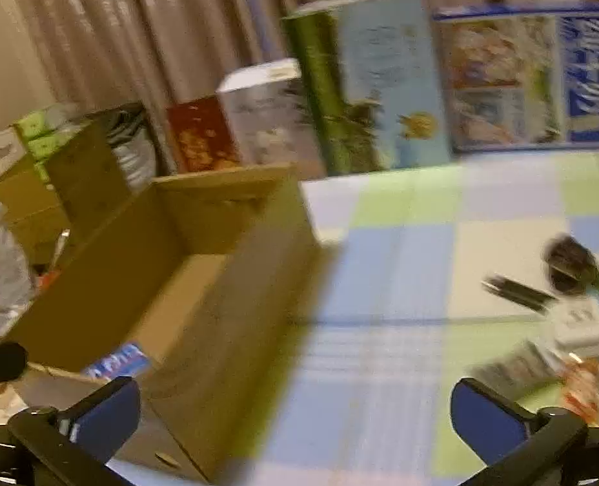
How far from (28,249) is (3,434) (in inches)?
56.72

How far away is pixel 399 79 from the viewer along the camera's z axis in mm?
660

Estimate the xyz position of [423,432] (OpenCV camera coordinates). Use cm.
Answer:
(10.3, 15.6, 36.7)

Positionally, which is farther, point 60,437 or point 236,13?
point 236,13

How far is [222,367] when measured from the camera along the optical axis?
1.300ft

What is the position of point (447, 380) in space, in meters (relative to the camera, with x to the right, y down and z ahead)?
(0.133, 0.122, 0.406)

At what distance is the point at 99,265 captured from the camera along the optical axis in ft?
1.763

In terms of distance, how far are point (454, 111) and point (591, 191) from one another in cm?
24.6

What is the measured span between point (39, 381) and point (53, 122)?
1341 mm

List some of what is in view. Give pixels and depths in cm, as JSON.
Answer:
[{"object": "open cardboard box", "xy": [226, 298], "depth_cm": 40.4}, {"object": "blue packet", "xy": [117, 360], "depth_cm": 48.3}]

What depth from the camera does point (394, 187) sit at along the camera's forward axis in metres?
0.712

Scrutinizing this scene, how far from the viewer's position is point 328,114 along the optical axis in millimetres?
718

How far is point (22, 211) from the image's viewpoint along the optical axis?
49.05 inches

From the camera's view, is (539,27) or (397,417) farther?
(539,27)

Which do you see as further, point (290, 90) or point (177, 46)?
point (177, 46)

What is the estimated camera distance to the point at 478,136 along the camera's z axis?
71.6cm

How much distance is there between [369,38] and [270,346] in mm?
439

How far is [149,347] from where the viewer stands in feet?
1.788
